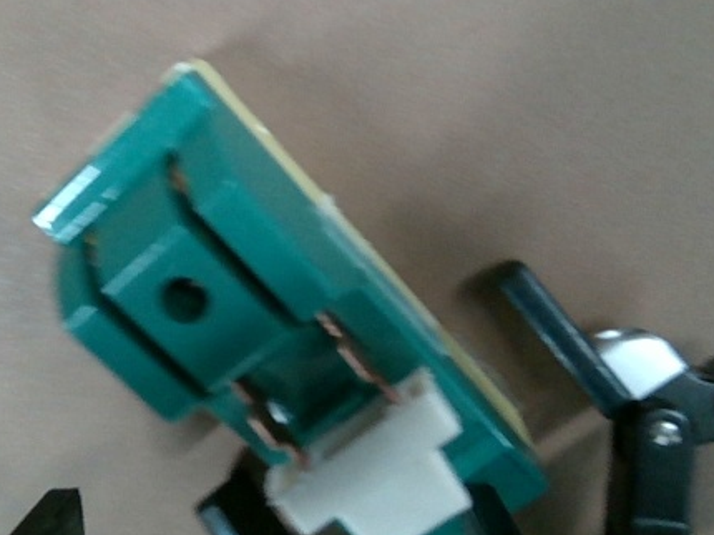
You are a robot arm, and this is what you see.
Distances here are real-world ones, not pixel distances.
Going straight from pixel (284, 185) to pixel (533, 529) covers 12.8 centimeters.
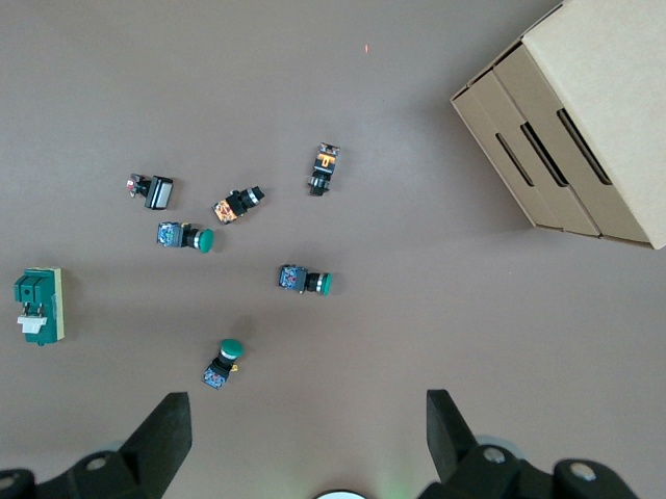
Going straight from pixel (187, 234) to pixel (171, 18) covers 32.3 centimeters.
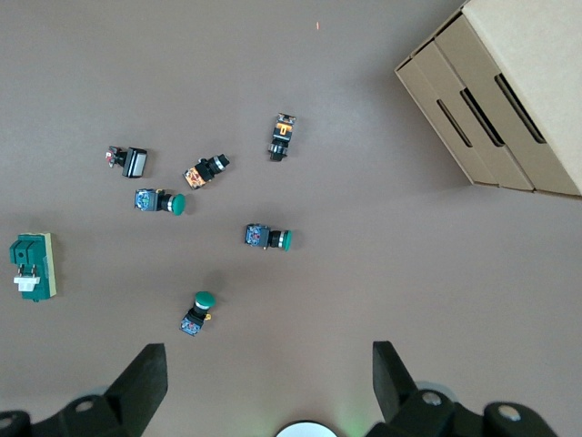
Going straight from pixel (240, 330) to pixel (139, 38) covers 54.2 centimeters.
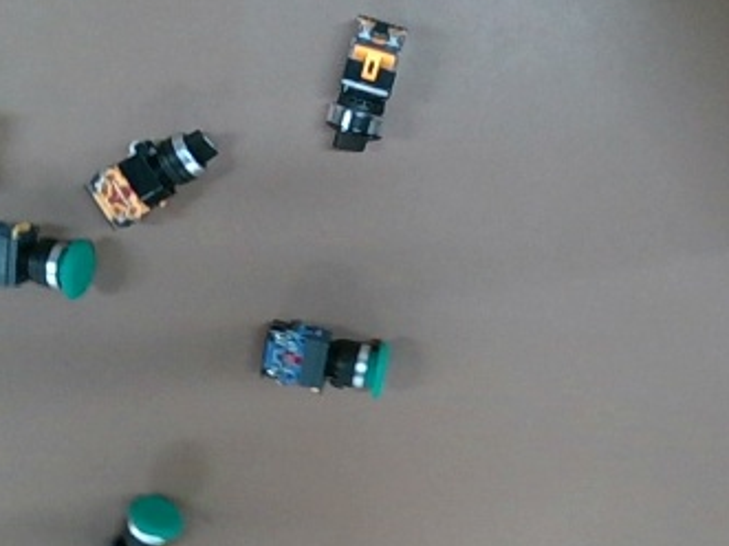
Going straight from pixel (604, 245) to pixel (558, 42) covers 12.8 centimeters.
